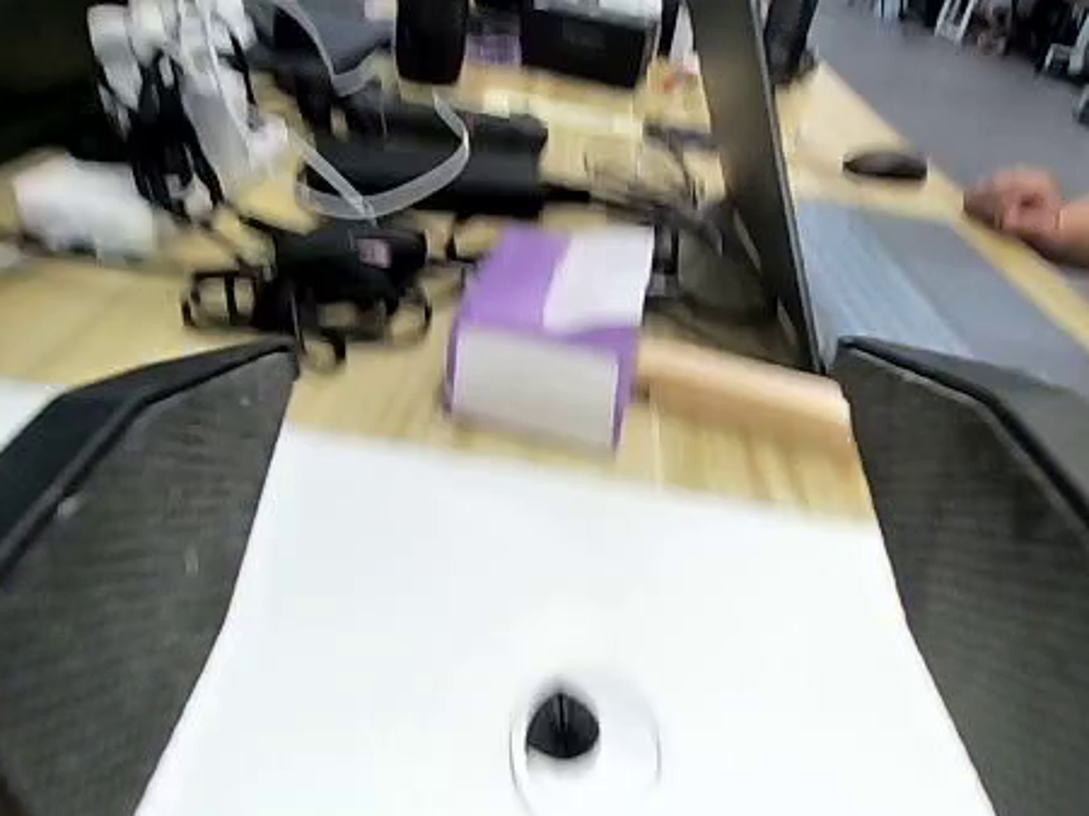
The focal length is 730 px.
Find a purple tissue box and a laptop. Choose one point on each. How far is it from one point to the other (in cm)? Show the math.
Purple tissue box: pixel (544, 341), depth: about 37.4 cm
Laptop: pixel (848, 274), depth: about 63.0 cm
Difference across the image: about 25.9 cm
Depth difference = 63.0 - 37.4 = 25.6 cm
Straight-line distance = sqrt(difference across the image^2 + depth difference^2) = sqrt(25.9^2 + 25.6^2) = 36.4 cm
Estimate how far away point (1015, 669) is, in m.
0.065
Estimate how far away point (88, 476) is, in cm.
6.2
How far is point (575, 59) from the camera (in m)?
1.123
